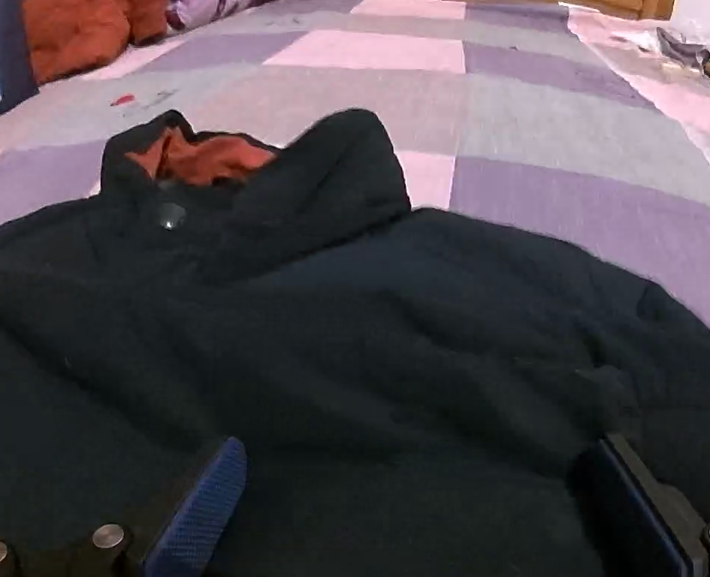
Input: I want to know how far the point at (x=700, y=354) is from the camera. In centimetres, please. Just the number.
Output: 13.4
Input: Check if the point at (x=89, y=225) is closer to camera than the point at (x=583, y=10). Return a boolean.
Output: True
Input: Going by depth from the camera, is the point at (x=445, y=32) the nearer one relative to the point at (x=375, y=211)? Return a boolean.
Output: False
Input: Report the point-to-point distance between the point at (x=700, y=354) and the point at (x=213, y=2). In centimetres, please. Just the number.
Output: 123.3
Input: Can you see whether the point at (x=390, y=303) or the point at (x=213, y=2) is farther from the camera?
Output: point at (x=213, y=2)
